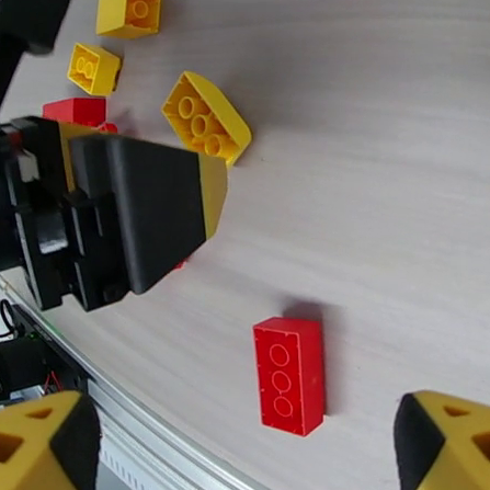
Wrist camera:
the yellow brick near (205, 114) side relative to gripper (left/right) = left
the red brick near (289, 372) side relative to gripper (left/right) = right
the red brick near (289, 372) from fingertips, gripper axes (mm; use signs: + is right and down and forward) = [16, 107, 105]
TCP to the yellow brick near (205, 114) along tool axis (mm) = 193
